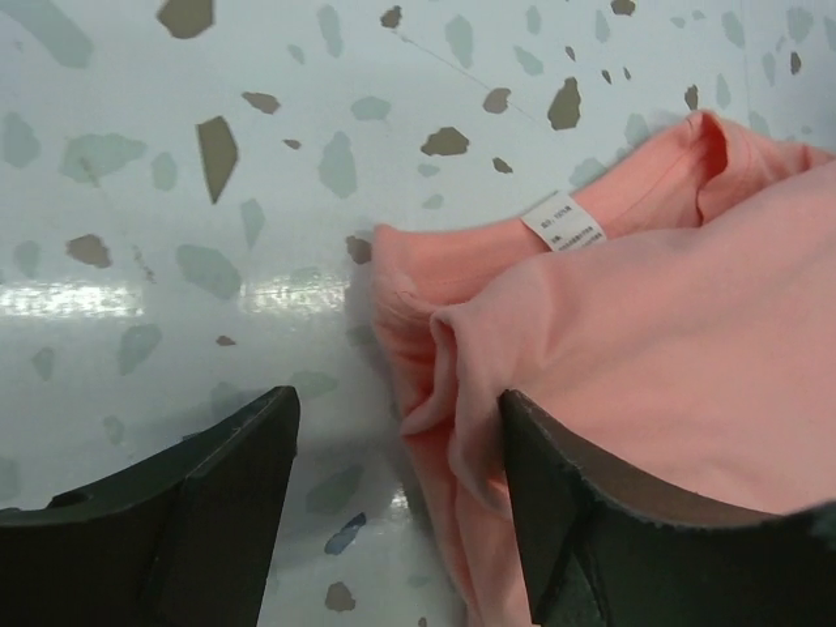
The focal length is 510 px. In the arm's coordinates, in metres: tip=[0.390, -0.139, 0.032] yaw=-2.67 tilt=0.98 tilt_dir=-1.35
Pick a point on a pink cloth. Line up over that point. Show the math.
Pink cloth: pixel (677, 340)
Where the gripper would land: (376, 396)
Gap right in the picture ≈ 0.099 m
Gap up in the picture ≈ 0.019 m
Picture right, in the arm's axes = (cos(yaw), sin(yaw)) = (cos(-2.67), sin(-2.67)) = (-0.891, -0.454)
Picture up, in the arm's axes = (-sin(yaw), cos(yaw)) = (0.454, -0.891)
Move = gap right · picture right + gap up · picture up = 0.099 · (-0.891, -0.454) + 0.019 · (0.454, -0.891) = (-0.080, -0.062) m
Goal = tip + move = (0.390, -0.139) + (-0.080, -0.062) = (0.310, -0.201) m
Distance to move = √((-0.080)² + (-0.062)²) = 0.101 m
Already lined up (within 0.02 m)? 0.101 ≥ 0.02, so no
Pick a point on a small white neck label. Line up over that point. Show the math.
Small white neck label: pixel (558, 221)
Where the gripper would land: (376, 396)
Gap right in the picture ≈ 0.069 m
Gap up in the picture ≈ 0.065 m
Picture right, in the arm's axes = (cos(yaw), sin(yaw)) = (cos(-2.67), sin(-2.67)) = (-0.891, -0.454)
Picture up, in the arm's axes = (-sin(yaw), cos(yaw)) = (0.454, -0.891)
Move = gap right · picture right + gap up · picture up = 0.069 · (-0.891, -0.454) + 0.065 · (0.454, -0.891) = (-0.032, -0.089) m
Goal = tip + move = (0.390, -0.139) + (-0.032, -0.089) = (0.358, -0.228) m
Distance to move = √((-0.032)² + (-0.089)²) = 0.095 m
Already lined up (within 0.02 m)? 0.095 ≥ 0.02, so no
